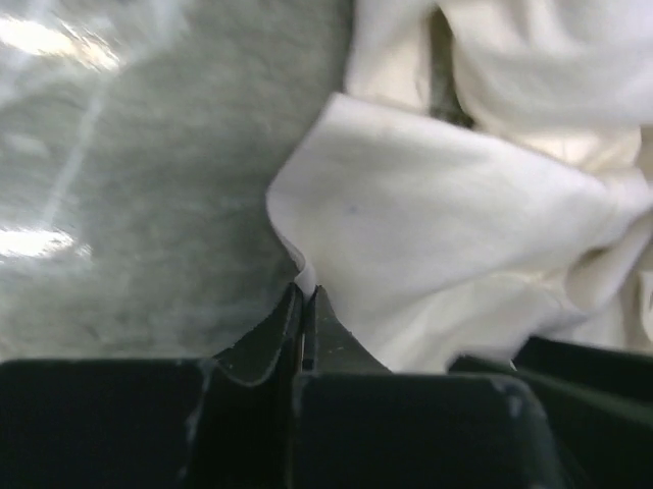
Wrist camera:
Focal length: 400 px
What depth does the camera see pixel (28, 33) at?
0.105 metres.
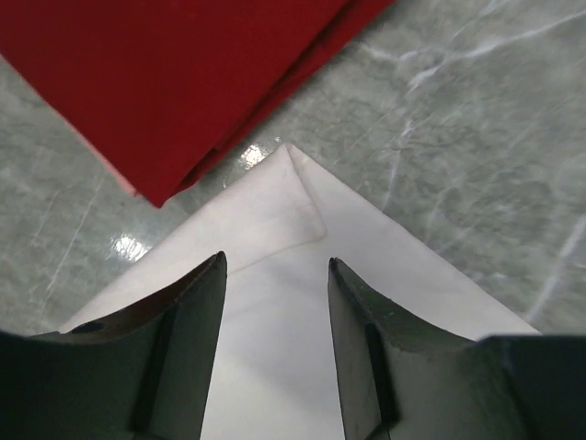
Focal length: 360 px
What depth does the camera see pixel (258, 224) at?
0.228 metres.
